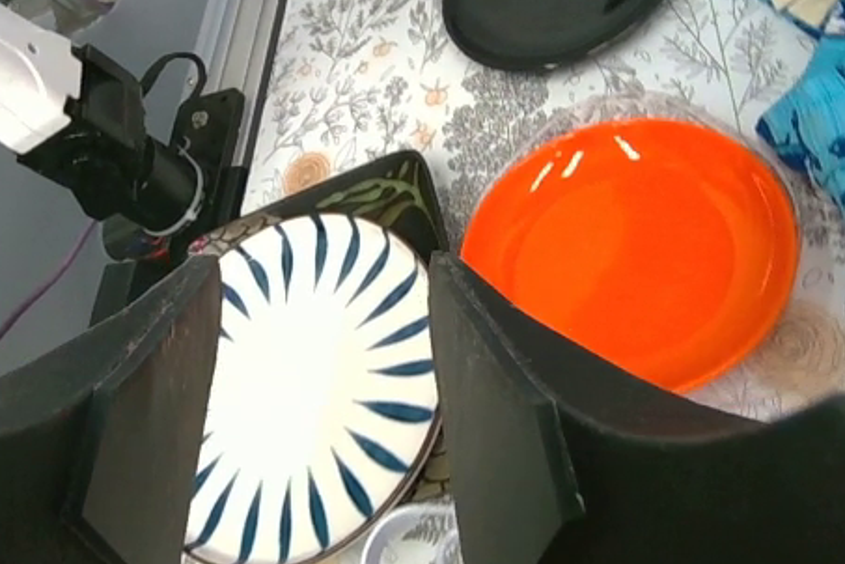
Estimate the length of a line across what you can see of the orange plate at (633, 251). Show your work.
Real size: about 14.3 cm
Edge pixels: (517, 162), (781, 313)
Size in pixels = sqrt((781 - 517)^2 + (313 - 162)^2) = 304 px
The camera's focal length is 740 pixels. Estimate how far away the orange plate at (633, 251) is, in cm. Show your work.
Distance = focal length * real size / size in pixels = 740 * 14.3 / 304 = 34.8 cm
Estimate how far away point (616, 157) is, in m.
0.37
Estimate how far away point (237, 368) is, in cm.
43.5
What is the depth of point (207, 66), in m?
0.64
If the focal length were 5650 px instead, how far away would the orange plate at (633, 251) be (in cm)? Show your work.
Distance = focal length * real size / size in pixels = 5650 * 14.3 / 304 = 265.8 cm
